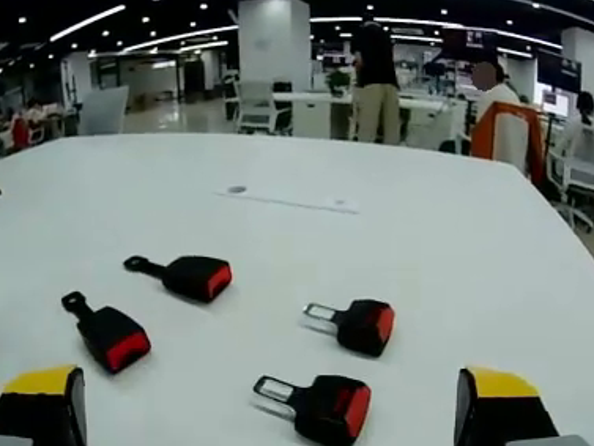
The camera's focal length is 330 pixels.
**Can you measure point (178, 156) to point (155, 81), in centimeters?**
Around 620.3 cm, point to point.

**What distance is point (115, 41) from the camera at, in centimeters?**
I'd say 564.8 cm.

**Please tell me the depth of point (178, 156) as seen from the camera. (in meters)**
Approximately 0.993 m.

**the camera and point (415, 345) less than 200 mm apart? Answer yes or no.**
no

